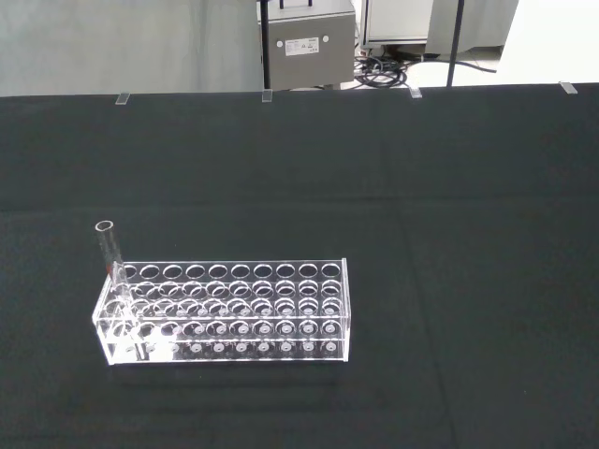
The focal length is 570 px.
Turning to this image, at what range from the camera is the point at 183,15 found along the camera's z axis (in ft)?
4.654

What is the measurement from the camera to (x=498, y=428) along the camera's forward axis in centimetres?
54.1

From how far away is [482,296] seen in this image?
668 millimetres

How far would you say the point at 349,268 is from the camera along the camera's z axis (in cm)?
70.2

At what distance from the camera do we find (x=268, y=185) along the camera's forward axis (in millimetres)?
835

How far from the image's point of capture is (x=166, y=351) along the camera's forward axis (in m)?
0.607

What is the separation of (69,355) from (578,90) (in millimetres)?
951

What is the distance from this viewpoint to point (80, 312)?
65.2 centimetres

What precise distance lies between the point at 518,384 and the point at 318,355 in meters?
0.201

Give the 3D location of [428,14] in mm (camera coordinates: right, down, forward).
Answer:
(580, -976, 2659)

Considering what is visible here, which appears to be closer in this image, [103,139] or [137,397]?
[137,397]

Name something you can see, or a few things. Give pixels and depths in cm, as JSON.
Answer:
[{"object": "rack", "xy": [225, 310], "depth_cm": 61.5}, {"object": "tube", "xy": [108, 251], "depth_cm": 54.5}]

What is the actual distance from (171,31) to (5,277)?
2.971ft

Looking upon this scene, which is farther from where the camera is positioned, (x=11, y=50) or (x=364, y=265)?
(x=11, y=50)

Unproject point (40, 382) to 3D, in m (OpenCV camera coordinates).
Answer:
(-0.264, 0.159, 0.583)

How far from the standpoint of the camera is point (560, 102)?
101.7 centimetres

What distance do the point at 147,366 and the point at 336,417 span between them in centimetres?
20.2

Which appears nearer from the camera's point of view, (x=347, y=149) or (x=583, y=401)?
(x=583, y=401)
